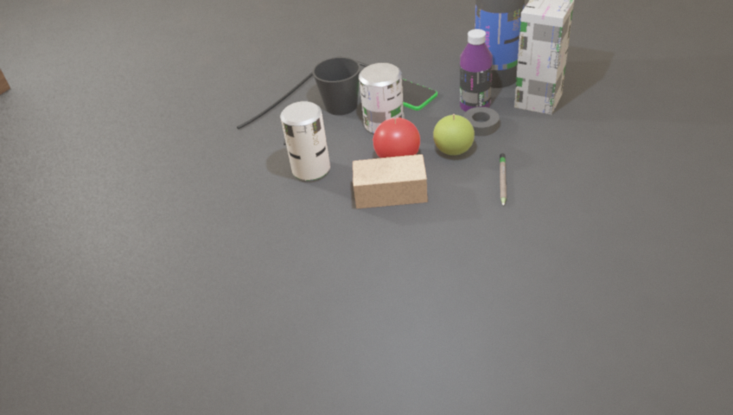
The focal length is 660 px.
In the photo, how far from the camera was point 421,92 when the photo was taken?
1.27 metres

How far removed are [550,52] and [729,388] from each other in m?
0.60

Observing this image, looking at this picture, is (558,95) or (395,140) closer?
(395,140)

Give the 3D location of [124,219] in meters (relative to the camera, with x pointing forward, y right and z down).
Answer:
(1.089, -0.400, 0.019)

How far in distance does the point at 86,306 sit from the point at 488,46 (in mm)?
819

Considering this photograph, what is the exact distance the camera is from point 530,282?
2.997ft

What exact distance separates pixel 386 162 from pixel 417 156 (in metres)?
0.05

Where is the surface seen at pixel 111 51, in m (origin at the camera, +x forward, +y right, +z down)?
(1.534, -0.593, -0.364)

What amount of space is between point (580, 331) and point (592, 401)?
10.1 centimetres

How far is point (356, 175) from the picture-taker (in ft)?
3.41

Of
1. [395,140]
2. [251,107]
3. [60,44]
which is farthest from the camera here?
[60,44]

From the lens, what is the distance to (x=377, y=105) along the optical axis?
1.15 m

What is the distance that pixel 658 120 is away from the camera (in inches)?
45.53

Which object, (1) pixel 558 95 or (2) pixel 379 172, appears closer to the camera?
(2) pixel 379 172

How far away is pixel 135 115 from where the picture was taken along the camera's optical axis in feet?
4.33

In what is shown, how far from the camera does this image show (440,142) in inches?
43.52

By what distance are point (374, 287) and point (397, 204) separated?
0.569ft

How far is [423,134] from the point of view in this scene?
1.19 metres

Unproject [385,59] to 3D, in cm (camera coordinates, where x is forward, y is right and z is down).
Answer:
(139.6, 4.1, -31.4)

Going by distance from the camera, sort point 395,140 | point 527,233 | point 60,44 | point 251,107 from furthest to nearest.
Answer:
point 60,44, point 251,107, point 395,140, point 527,233

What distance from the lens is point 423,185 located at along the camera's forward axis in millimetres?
1029

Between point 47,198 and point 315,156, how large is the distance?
481 mm
